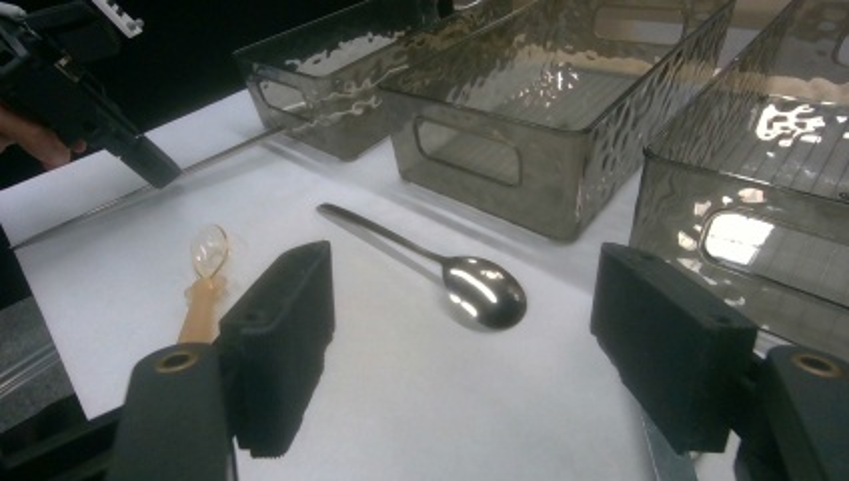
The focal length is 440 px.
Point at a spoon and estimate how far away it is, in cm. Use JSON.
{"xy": [211, 245], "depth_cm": 31.7}
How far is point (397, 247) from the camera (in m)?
0.287
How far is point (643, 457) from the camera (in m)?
0.171
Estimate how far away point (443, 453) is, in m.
0.183
